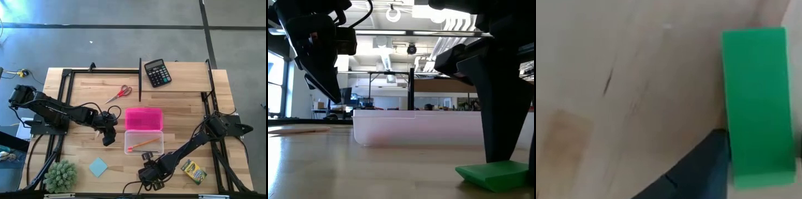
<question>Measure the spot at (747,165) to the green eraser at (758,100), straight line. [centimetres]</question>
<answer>1.6</answer>
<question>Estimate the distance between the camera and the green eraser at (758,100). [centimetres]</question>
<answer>8.2</answer>
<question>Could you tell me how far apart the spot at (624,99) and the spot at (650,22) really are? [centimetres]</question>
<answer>2.0</answer>
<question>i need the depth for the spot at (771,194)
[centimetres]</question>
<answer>8.7</answer>
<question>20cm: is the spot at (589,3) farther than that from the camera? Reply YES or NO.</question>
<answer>NO.</answer>
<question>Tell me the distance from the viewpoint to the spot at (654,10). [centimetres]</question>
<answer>8.4</answer>
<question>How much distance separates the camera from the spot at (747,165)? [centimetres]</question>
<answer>8.4</answer>
